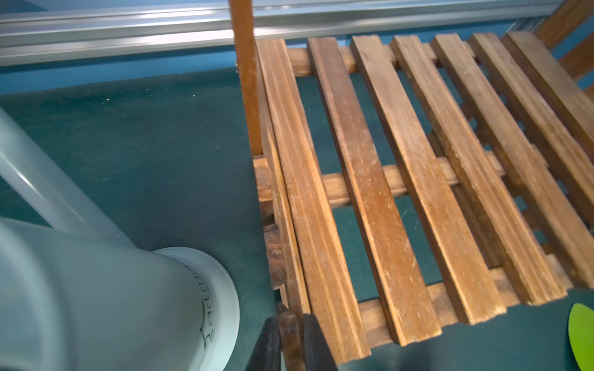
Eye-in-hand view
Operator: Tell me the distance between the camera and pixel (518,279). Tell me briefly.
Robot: Judging by eye, pixel (518,279) is 11.9 centimeters from the camera.
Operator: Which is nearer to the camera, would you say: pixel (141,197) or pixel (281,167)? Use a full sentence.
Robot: Between pixel (141,197) and pixel (281,167), the one that comes first in depth is pixel (281,167).
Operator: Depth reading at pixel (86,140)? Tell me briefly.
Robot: Pixel (86,140) appears at a camera distance of 26.9 centimeters.
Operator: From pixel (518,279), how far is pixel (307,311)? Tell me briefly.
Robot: Between pixel (518,279) and pixel (307,311), the distance is 12.5 centimeters.
